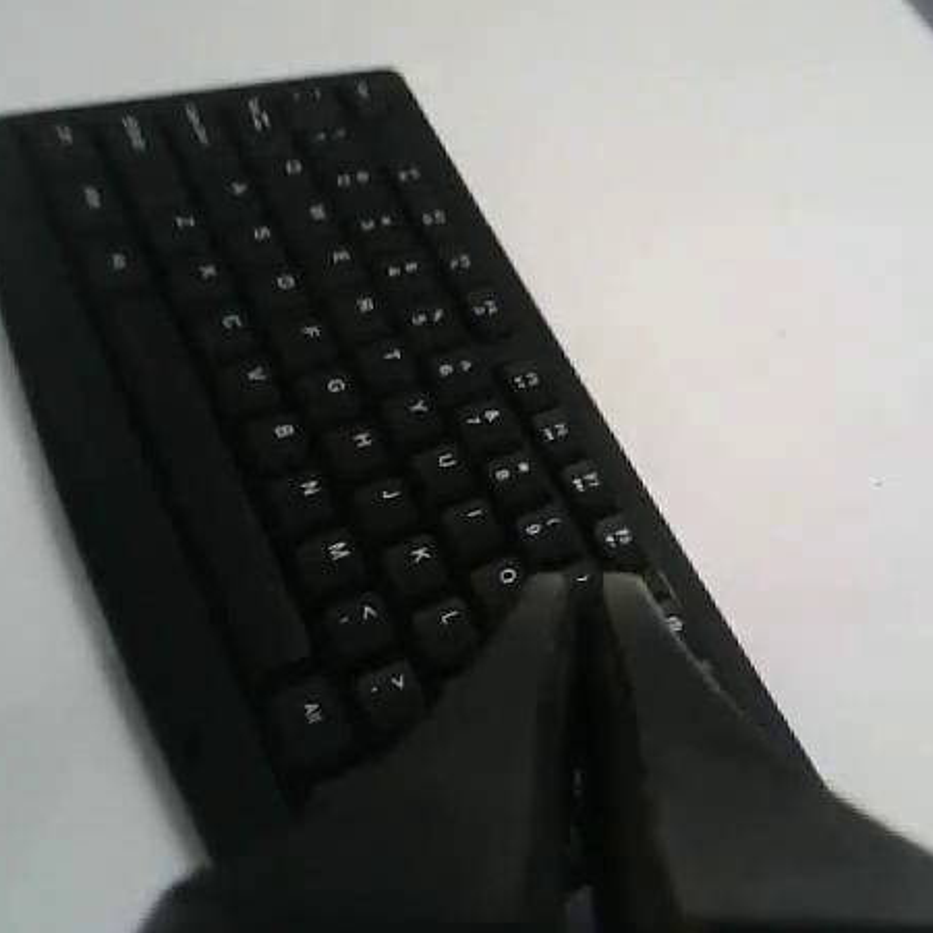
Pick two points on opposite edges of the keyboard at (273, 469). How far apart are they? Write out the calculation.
Physical size ~ 14.7 cm
Edge pixels: (80, 545), (565, 357)
Size in pixels = sqrt((565 - 80)**2 + (545 - 357)**2) = 520 px
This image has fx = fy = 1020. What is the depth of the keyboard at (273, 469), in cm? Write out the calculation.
Depth = focal length * physical size / size in pixels = 1020 * 14.7 / 520 = 28.8 cm
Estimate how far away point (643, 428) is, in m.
0.35
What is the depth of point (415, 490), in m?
0.28
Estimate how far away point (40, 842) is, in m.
0.23
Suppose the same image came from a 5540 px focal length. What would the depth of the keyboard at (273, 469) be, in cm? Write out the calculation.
Depth = focal length * physical size / size in pixels = 5540 * 14.7 / 520 = 156.6 cm
